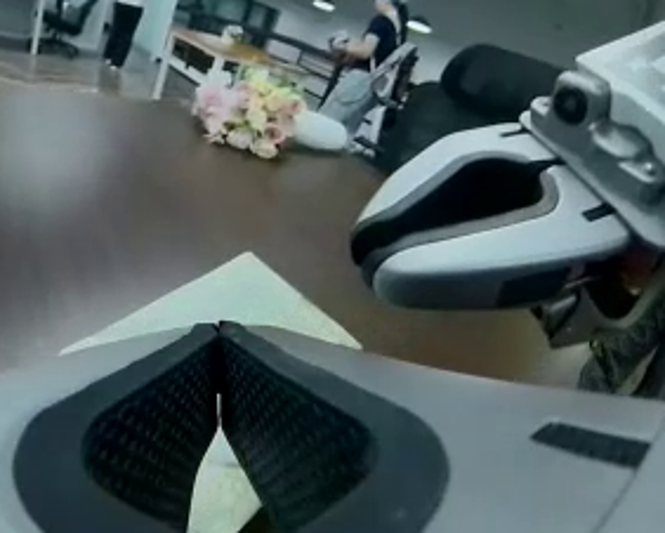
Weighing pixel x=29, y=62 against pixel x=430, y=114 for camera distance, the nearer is pixel x=430, y=114.
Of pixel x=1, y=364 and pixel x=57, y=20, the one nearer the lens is pixel x=1, y=364.
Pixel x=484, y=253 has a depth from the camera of 0.136m.
